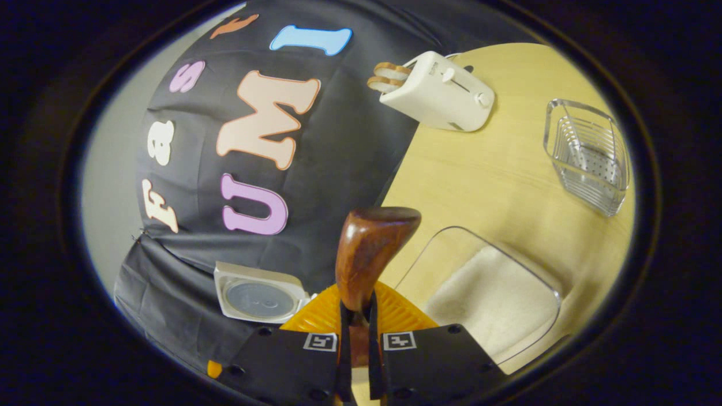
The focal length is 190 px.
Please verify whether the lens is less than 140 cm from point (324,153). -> Yes
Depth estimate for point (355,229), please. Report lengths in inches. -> About 2.9 in.
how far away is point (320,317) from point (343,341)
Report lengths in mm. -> It's about 25 mm.
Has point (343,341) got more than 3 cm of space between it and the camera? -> Yes
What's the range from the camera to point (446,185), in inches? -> The depth is 14.3 in.
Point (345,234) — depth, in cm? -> Somewhere near 7.9 cm.
